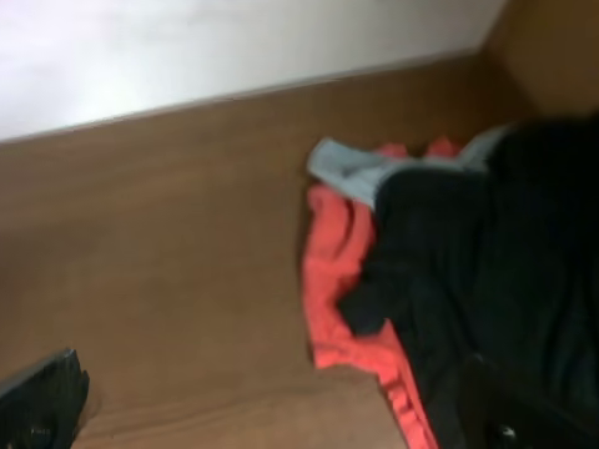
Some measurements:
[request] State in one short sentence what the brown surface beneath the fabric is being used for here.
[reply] It is being used to hold up the pile of fabric.
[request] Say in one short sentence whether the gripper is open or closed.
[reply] The gripper is open, with its two fingers spread apart at the bottom corners.
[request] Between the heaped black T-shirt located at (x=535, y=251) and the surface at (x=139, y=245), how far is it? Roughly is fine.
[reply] 18 inches.
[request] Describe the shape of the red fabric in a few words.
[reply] Long, crumpled, uneven strip
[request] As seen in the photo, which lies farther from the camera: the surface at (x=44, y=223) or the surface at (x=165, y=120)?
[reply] The surface at (x=165, y=120).
